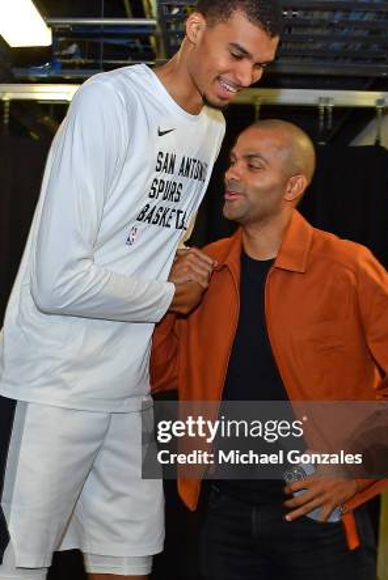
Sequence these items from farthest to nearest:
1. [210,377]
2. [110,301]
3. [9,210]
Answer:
[9,210] → [210,377] → [110,301]

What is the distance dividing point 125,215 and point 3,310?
174 cm

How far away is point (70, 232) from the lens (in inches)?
59.0

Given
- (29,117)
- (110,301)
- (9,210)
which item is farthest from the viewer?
(29,117)

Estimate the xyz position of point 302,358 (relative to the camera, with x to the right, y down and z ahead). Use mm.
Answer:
(243, 153, 1756)

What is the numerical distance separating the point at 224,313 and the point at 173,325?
142mm

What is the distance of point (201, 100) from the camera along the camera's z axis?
5.73ft

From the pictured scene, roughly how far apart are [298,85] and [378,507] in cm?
267

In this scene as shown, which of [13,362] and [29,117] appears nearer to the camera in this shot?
[13,362]

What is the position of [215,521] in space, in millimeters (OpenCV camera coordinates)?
(51, 549, 1843)

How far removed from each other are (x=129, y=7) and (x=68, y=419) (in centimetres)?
274

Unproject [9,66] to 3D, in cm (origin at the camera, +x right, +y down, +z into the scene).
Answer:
(-80, -97, 344)

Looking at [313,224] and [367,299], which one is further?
[313,224]

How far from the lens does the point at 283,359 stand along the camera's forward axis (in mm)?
1766

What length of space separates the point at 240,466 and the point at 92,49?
11.1 feet

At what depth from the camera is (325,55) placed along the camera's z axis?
3375mm

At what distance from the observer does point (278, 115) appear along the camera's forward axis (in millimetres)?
4893

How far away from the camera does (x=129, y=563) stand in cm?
175

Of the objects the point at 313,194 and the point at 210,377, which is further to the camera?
the point at 313,194

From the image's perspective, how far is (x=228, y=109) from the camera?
4.19 m

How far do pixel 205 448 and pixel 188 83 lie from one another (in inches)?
33.4

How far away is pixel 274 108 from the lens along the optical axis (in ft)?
15.3

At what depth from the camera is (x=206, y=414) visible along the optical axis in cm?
185
